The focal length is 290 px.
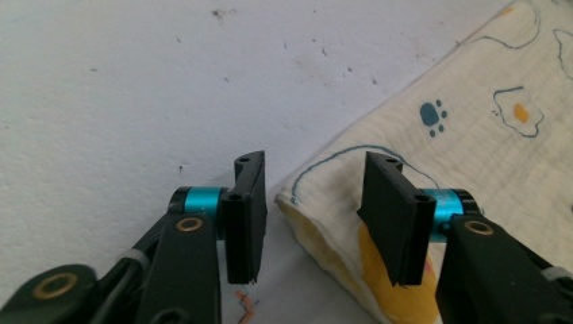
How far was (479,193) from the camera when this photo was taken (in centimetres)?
12.4

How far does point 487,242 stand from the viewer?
61 millimetres

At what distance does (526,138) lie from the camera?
0.500 ft

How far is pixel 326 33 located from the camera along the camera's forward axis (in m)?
0.16

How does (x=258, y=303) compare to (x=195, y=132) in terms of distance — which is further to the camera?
(x=195, y=132)

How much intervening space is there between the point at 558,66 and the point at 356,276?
205 mm

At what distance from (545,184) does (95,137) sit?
0.665ft

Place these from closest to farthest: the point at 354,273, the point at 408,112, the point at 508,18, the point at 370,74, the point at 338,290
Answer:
1. the point at 354,273
2. the point at 338,290
3. the point at 408,112
4. the point at 370,74
5. the point at 508,18

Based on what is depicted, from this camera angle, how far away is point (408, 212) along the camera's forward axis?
69mm

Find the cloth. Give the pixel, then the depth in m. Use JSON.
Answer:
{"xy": [475, 122], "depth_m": 0.150}

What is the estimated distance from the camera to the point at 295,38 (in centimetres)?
15.4

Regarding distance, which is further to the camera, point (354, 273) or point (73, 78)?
point (73, 78)

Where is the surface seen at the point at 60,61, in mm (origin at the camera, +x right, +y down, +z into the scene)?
(-95, -42, 122)

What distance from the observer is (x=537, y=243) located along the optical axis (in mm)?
121

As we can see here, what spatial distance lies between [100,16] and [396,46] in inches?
6.04

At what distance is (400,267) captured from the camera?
0.07 metres

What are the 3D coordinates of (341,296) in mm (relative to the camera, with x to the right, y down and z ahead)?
(19, 47, 102)

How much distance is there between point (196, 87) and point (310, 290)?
0.313 feet
